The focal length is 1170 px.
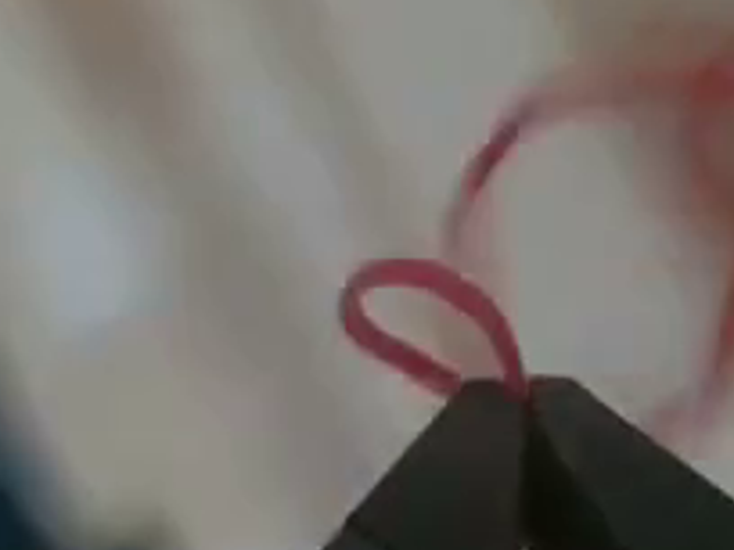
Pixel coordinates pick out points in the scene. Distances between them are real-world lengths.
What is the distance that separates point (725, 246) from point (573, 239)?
22 mm

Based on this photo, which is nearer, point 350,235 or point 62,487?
point 350,235

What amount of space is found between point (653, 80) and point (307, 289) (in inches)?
2.69

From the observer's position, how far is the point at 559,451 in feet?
0.289

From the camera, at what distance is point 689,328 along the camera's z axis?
0.164m

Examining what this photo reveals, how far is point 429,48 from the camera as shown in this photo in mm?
167

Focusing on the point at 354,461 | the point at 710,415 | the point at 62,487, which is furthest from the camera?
the point at 62,487

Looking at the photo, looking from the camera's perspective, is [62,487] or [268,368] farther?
[62,487]

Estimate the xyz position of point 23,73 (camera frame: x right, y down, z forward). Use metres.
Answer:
(-0.060, -0.036, 0.206)

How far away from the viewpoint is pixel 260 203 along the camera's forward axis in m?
0.191

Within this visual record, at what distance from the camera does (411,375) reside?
0.190m

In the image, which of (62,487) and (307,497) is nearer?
(307,497)

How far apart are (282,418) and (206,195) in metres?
0.042

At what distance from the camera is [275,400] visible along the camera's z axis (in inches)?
8.11

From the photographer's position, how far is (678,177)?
0.516ft

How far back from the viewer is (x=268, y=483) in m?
0.214

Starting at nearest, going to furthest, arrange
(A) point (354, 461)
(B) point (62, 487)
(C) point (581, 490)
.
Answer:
(C) point (581, 490) < (A) point (354, 461) < (B) point (62, 487)

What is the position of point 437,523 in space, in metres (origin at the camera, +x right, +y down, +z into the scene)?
(0.005, 0.016, 0.075)

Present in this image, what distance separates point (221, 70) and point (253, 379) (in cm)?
5.5

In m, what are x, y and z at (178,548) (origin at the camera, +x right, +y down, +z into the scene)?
(-0.036, 0.053, 0.231)

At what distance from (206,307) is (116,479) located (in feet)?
0.160

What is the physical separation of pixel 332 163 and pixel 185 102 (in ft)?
0.092

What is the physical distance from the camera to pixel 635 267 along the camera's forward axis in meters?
0.165
